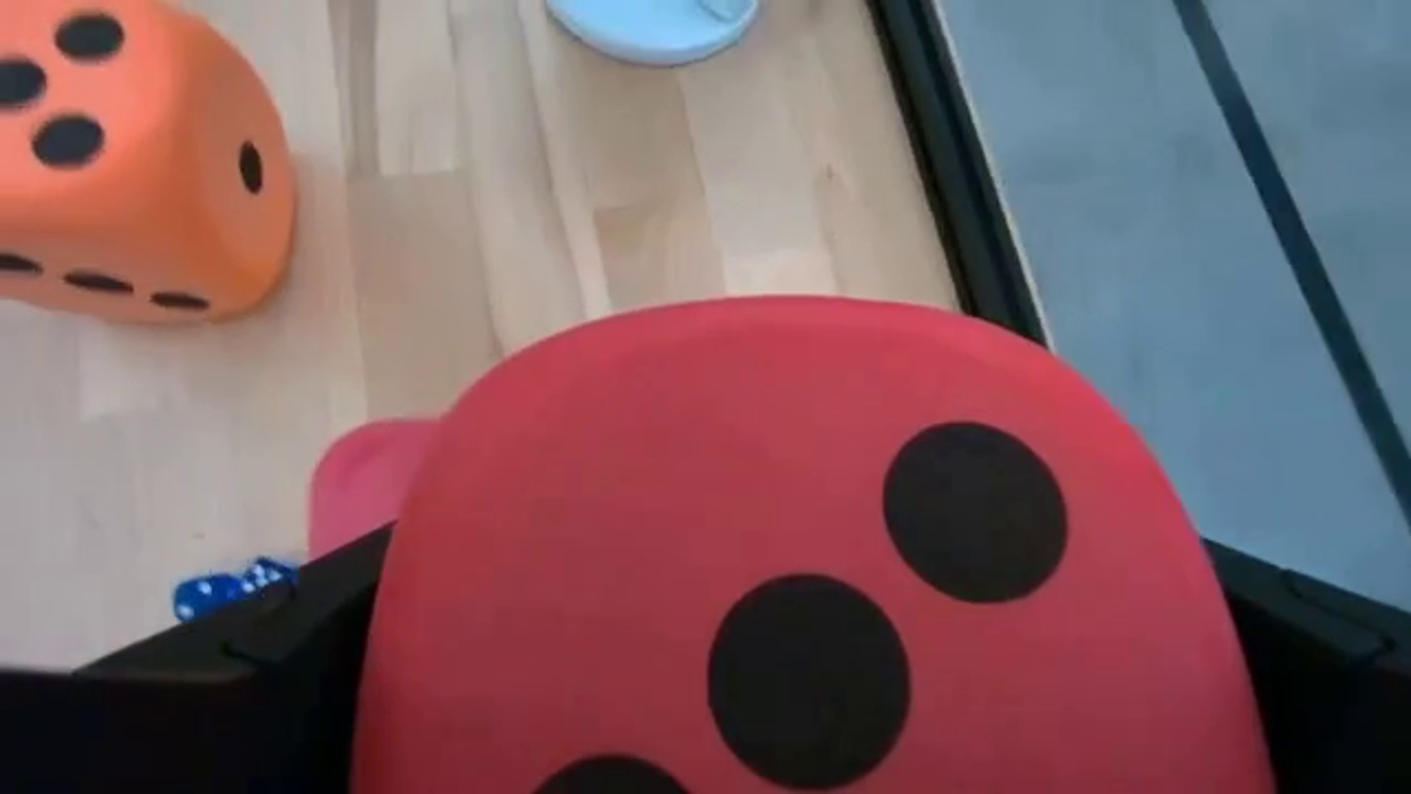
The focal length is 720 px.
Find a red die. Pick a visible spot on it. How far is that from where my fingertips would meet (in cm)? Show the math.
Where the fingertips would meet: at (771, 516), depth ≈ 10.9 cm
Red die: at (796, 559), depth ≈ 6.5 cm
Forward = object depth - fingertip depth = 6.5 - 10.9 = -4.4 cm
Right of the fingertips ≈ -0.2 cm
Down from the fingertips ≈ -0.4 cm
Total distance = √(forward² + right² + down²) = √((-4.4)² + (-0.2)² + (-0.4)²) = 4.4 cm
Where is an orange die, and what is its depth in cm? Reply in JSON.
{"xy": [144, 151], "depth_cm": 19.1}
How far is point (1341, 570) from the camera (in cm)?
121.1
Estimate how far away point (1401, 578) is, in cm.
122.0
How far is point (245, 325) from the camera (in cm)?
26.1
